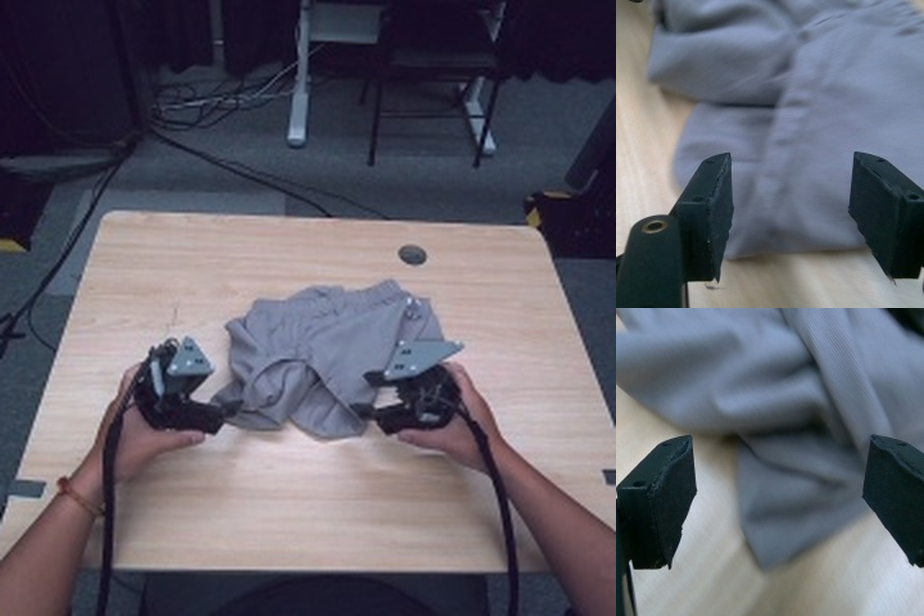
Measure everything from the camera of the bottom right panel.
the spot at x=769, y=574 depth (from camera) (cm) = 13.3
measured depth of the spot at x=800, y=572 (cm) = 13.4
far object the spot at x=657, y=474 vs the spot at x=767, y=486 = spot at x=767, y=486
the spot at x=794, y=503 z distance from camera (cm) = 14.5
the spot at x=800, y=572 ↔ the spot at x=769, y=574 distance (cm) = 1.5
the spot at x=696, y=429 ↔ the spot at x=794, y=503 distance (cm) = 7.0
